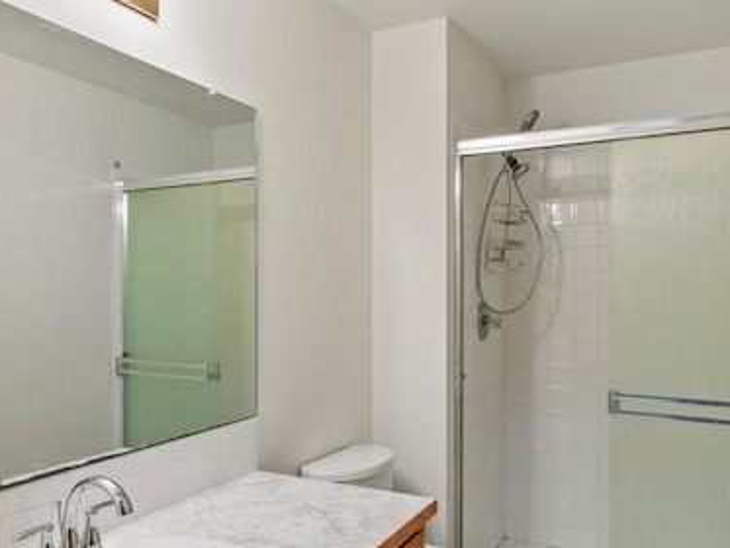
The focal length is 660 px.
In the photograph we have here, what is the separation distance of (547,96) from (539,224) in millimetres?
627

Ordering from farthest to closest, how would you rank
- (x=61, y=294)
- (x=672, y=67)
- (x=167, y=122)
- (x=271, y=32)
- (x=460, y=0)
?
(x=672, y=67) → (x=460, y=0) → (x=271, y=32) → (x=167, y=122) → (x=61, y=294)

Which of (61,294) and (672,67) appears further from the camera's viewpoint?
(672,67)

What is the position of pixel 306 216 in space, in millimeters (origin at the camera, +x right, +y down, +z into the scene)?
(-201, -190, 2215)

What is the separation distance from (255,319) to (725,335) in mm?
1511

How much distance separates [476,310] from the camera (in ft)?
9.44

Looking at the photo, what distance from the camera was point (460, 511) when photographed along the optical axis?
2.60 m

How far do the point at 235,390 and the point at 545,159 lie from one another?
2097 millimetres

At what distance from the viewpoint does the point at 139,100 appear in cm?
154

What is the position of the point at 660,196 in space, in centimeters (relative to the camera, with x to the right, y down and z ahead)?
(99, -25, 229)

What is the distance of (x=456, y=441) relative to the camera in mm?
2586

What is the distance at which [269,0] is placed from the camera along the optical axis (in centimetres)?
205

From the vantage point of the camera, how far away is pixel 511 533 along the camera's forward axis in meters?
3.28

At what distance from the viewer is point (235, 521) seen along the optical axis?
4.64 ft

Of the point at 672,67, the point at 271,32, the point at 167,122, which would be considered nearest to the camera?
the point at 167,122

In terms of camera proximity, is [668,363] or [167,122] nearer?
[167,122]

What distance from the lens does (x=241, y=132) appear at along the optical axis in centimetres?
187

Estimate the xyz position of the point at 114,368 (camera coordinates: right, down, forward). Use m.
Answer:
(-0.57, 0.22, 1.45)

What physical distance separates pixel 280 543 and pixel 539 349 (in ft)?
7.31

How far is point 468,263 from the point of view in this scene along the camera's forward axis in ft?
9.18

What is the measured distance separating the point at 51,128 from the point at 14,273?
1.01ft

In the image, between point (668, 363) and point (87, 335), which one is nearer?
point (87, 335)

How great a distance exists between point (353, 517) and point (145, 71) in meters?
1.14
